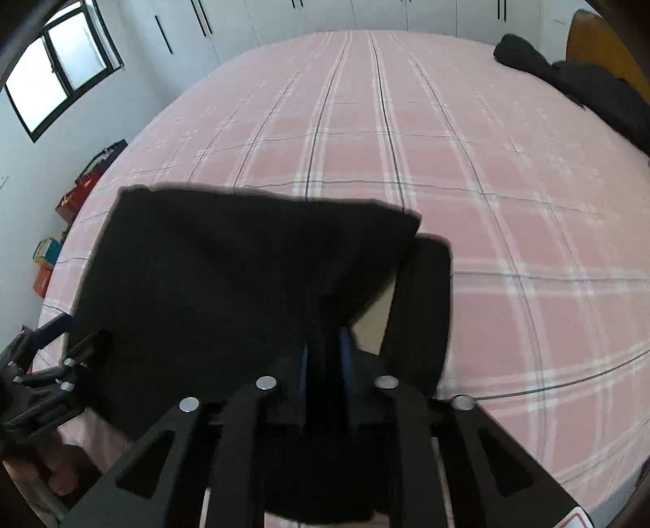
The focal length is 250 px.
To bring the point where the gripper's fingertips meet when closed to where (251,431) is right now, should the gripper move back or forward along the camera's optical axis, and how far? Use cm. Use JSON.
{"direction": "back", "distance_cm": 7.4}

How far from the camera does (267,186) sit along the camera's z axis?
0.213 m

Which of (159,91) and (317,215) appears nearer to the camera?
(317,215)

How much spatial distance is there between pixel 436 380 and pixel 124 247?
0.977ft

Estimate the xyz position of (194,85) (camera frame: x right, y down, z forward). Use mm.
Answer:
(-501, -705, 651)

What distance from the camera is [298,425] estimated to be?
0.205 ft

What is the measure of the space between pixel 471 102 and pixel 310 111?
254 mm

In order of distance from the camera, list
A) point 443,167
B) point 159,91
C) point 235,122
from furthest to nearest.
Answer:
1. point 159,91
2. point 235,122
3. point 443,167

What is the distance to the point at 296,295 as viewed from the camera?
149 mm

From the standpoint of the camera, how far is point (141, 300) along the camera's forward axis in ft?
0.534

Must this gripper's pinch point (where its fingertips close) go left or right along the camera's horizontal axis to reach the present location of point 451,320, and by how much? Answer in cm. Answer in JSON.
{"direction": "right", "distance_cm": 7.1}

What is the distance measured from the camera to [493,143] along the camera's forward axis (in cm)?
21.6

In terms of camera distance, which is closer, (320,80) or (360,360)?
(360,360)

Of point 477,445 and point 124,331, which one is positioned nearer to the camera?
point 477,445

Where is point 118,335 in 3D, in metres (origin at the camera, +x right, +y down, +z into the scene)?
(-0.174, 0.053, 0.150)

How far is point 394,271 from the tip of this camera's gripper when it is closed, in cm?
5.9

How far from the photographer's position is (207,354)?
0.138m

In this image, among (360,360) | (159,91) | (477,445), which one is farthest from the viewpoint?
(159,91)

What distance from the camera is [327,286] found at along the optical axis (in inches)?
5.81

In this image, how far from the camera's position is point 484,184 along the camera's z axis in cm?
18.3

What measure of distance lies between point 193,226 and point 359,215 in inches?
5.33

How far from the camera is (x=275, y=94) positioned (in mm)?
354

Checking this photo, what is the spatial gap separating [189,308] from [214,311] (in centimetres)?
2.1

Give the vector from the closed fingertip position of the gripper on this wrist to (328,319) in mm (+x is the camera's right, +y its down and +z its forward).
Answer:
(0, -10, 8)

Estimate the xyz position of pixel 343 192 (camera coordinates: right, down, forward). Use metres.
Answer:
(0.014, -0.064, 0.195)

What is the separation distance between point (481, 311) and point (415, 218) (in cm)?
7.8

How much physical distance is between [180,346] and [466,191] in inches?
9.84
